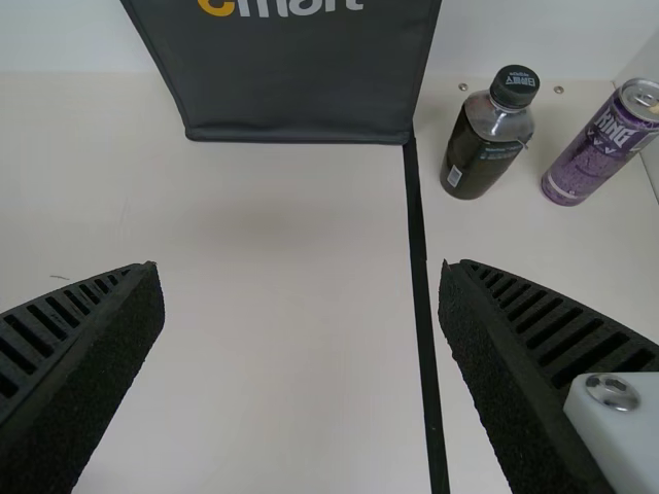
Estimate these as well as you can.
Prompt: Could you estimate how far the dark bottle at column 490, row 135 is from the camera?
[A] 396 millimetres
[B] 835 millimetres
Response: [A] 396 millimetres

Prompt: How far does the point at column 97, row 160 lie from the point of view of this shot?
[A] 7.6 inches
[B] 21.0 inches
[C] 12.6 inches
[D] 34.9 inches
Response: [B] 21.0 inches

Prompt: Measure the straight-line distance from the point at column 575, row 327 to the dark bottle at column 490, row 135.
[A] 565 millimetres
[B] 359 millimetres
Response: [B] 359 millimetres

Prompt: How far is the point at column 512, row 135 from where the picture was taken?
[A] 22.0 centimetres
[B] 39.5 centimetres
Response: [B] 39.5 centimetres

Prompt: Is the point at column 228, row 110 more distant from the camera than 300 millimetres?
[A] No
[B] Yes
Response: [B] Yes

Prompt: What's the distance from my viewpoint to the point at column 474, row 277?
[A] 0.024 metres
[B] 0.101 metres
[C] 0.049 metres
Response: [B] 0.101 metres

